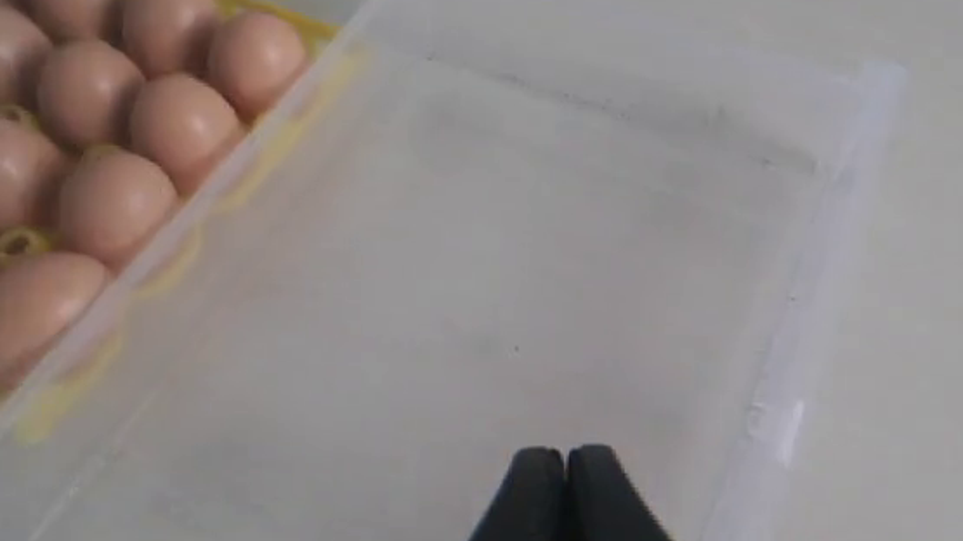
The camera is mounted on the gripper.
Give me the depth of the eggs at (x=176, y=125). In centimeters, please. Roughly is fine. About 34 centimeters.
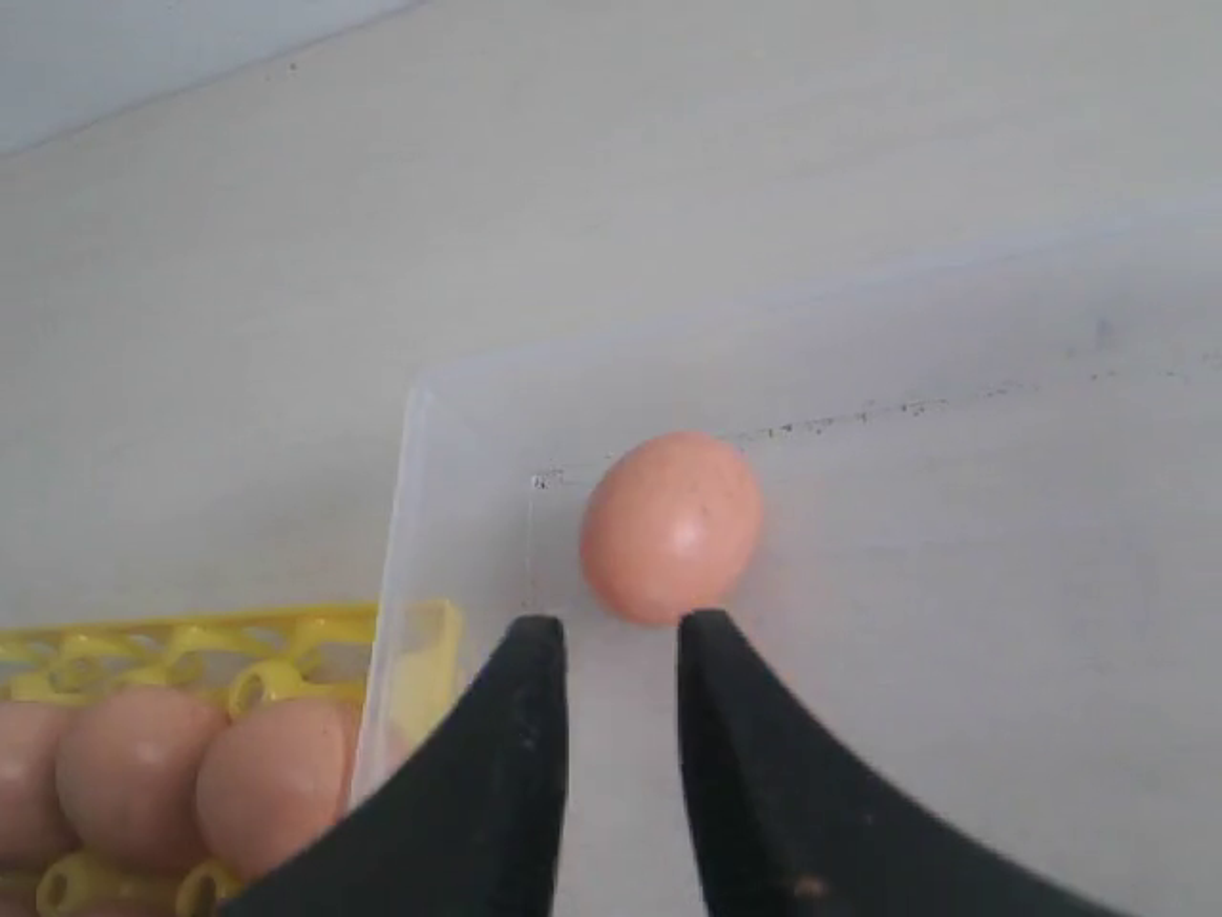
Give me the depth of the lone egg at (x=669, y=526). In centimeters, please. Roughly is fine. About 23 centimeters.
